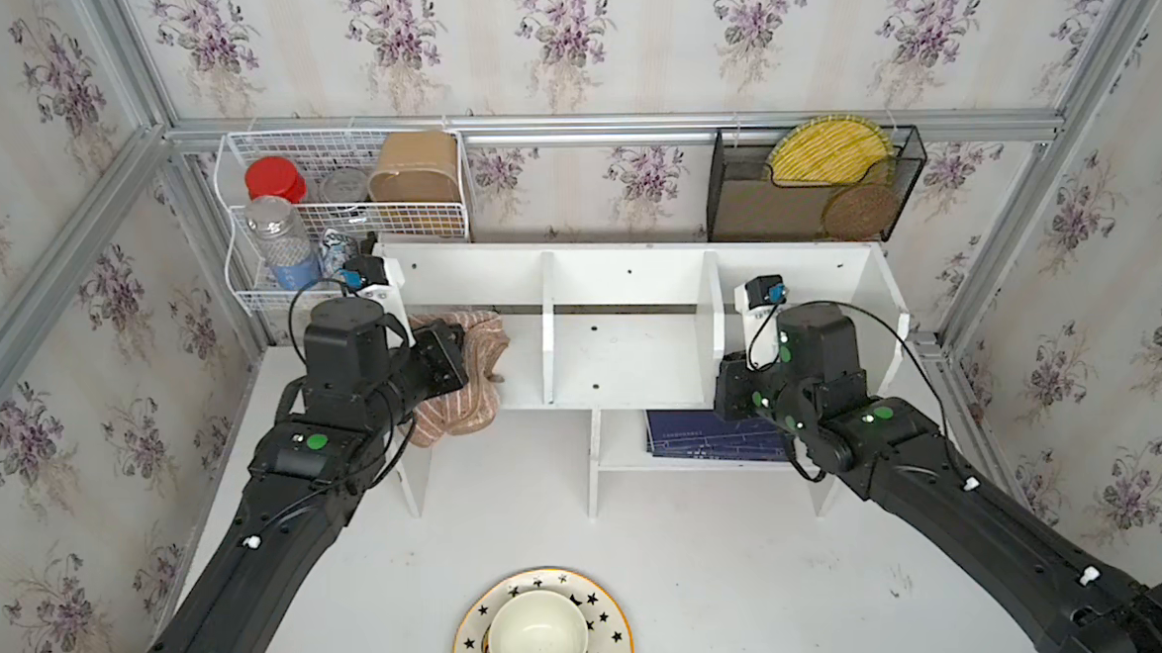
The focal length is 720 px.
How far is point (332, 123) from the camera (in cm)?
96.5
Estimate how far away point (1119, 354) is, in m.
0.913
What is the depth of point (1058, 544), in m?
0.488
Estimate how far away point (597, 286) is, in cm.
87.8
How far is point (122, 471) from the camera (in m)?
0.906
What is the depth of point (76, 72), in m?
0.822
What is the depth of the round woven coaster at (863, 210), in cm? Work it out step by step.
Real size ≈ 10.0 cm
Edge pixels: (826, 210), (900, 210)
Apparent size = 900 - 826 = 74 px
Depth = focal length · real size / apparent size = 720 · 10.0 / 74 = 97.3 cm
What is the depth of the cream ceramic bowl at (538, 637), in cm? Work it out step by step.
Real size ≈ 11.9 cm
Edge pixels: (489, 637), (588, 637)
Apparent size = 588 - 489 = 99 px
Depth = focal length · real size / apparent size = 720 · 11.9 / 99 = 86.5 cm
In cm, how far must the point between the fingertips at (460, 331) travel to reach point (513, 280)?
12.9
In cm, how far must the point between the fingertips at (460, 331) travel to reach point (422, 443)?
12.9
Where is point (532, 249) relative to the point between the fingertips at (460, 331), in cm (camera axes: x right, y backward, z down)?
7.4, -5.3, -9.9
